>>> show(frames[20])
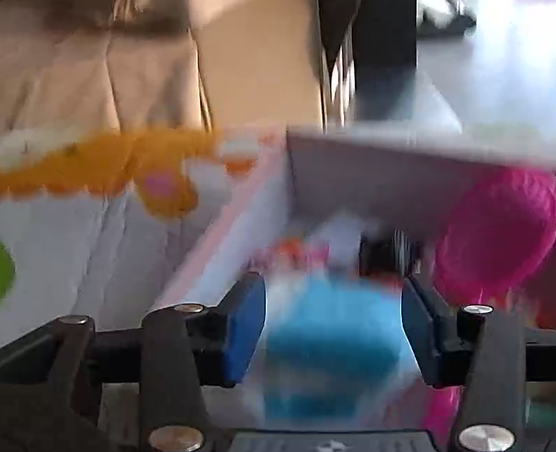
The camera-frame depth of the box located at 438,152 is 11.7 inches.
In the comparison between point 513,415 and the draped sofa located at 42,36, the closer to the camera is point 513,415.
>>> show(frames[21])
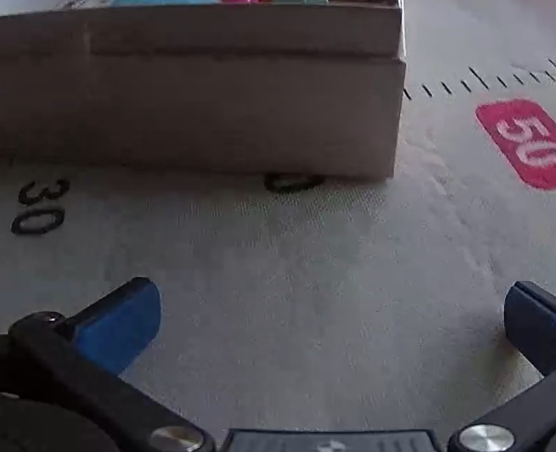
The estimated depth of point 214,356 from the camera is 5.8 inches.
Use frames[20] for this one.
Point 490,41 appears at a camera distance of 67.8 inches.
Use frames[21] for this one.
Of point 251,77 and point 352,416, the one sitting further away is point 251,77.
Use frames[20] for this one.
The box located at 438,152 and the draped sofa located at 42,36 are 35.5 inches apart.
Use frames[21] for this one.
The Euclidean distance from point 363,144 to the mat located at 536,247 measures 2.7 inches.
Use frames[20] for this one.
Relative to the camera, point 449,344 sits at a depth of 3.5 inches.
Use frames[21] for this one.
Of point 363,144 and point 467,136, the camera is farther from point 467,136.
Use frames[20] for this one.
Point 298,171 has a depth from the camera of 13.5 inches.
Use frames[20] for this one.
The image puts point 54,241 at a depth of 14.8 inches.
